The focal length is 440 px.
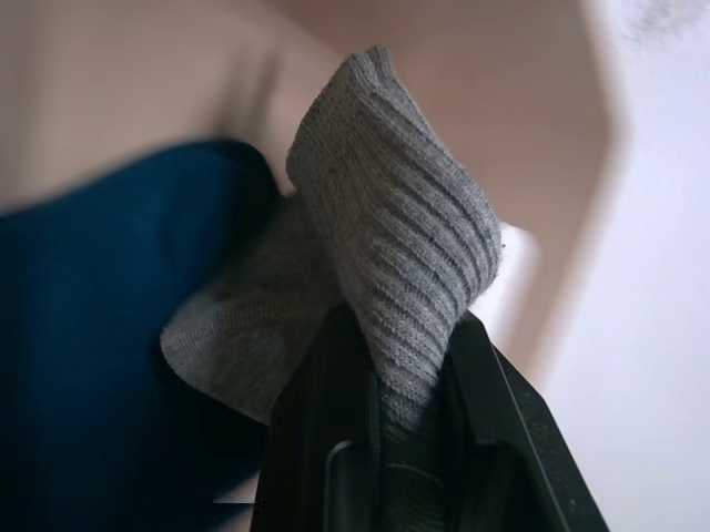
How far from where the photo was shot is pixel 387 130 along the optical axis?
0.070 m

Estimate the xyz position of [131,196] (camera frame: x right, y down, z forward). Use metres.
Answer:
(-0.060, -0.018, 0.117)

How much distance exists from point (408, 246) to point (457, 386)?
21mm

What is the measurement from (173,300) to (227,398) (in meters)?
0.033

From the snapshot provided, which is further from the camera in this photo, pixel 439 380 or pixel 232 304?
pixel 232 304

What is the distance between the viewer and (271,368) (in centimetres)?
9.9

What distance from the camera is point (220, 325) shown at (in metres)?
0.104

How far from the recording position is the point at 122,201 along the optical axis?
0.115 meters

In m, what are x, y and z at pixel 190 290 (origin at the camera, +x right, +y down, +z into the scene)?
(-0.046, 0.008, 0.121)

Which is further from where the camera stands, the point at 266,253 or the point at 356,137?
the point at 266,253

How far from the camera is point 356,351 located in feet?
0.212

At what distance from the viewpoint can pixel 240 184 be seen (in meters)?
0.135

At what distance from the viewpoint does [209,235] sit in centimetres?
12.9

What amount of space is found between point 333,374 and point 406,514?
0.024m

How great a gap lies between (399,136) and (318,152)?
0.82 inches

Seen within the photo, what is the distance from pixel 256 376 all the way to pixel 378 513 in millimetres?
49

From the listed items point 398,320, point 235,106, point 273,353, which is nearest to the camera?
point 398,320

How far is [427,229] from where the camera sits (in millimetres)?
65

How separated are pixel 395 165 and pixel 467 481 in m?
0.047

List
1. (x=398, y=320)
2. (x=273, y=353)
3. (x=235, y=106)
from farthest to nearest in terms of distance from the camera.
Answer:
(x=235, y=106), (x=273, y=353), (x=398, y=320)

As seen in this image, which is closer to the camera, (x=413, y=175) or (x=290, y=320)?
(x=413, y=175)

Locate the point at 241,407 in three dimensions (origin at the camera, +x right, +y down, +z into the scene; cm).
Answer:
(-2.7, 3.5, 10.4)

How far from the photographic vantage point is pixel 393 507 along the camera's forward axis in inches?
2.51
